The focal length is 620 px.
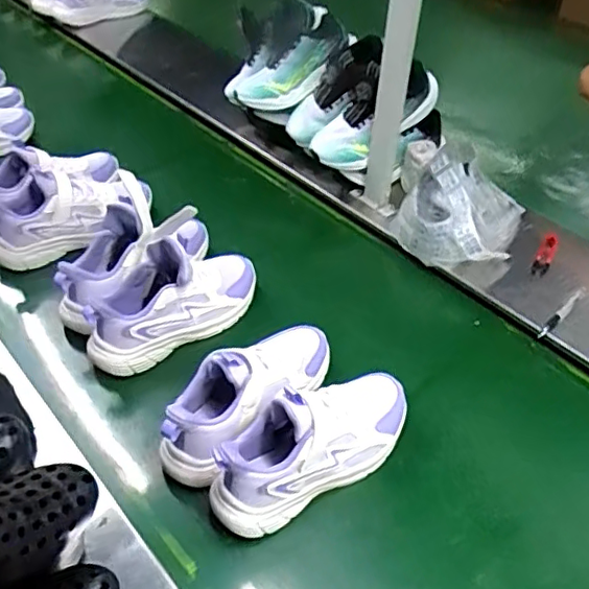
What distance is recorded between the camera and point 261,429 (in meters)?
0.65

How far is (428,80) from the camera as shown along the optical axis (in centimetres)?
97.5

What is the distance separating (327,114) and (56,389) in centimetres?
65.6

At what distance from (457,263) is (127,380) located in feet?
1.65

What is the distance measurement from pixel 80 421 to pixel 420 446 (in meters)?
0.65

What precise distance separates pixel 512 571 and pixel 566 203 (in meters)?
1.89

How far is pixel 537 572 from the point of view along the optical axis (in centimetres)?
62.7

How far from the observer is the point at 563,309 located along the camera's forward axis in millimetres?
861

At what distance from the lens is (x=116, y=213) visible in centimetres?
83.2

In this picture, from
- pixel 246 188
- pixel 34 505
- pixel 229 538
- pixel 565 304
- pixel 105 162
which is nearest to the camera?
pixel 34 505

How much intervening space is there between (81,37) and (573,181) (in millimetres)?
1802

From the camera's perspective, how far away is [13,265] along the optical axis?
3.044ft

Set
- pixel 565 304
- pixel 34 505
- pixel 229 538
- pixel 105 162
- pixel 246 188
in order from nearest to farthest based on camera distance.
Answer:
pixel 34 505 → pixel 229 538 → pixel 565 304 → pixel 105 162 → pixel 246 188

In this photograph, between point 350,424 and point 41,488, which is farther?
point 350,424

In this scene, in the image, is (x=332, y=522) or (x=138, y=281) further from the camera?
(x=138, y=281)

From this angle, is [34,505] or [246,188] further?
[246,188]

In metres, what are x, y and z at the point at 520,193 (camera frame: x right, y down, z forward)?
(0.855, -0.381, 2.344)

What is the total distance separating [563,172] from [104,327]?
216.0cm

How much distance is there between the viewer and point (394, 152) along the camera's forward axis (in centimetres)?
98.8

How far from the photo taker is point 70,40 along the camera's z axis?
5.069 ft

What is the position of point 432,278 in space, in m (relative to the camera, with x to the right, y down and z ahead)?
(0.214, -0.025, 0.958)

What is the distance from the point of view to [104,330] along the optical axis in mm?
751

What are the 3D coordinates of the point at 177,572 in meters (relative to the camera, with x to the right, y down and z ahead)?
(-0.116, 0.274, 0.611)
